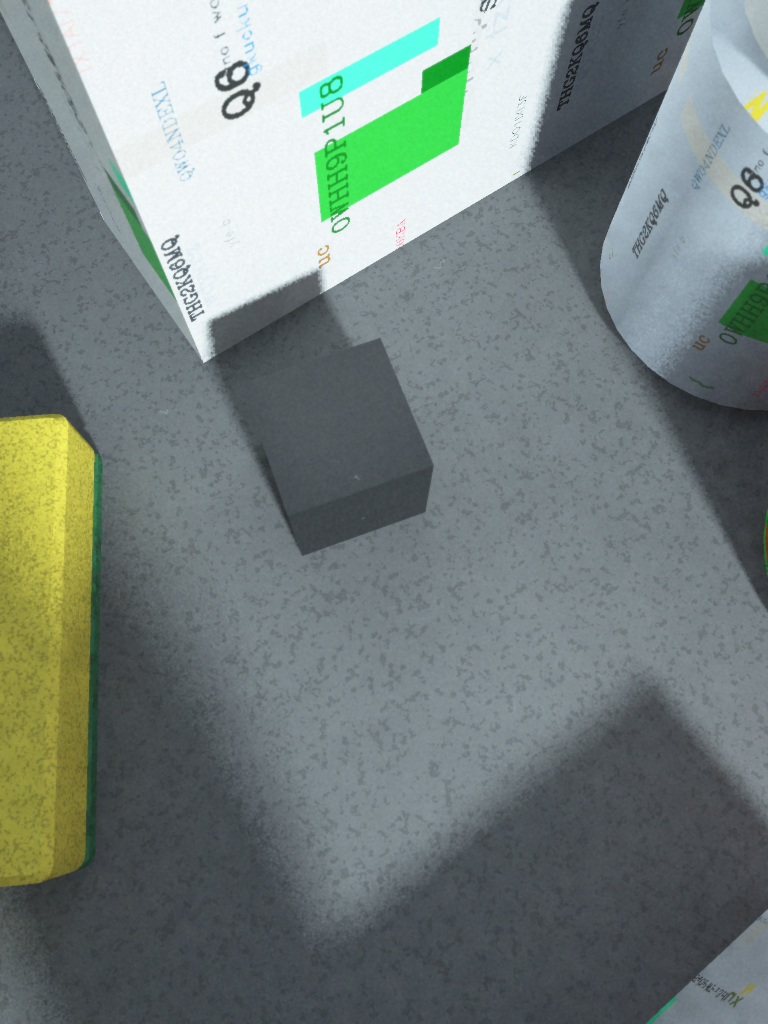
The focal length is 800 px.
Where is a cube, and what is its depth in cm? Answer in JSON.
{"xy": [341, 445], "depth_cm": 19.0}
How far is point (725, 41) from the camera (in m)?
0.157
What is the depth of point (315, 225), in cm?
21.3
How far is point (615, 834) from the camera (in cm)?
19.7
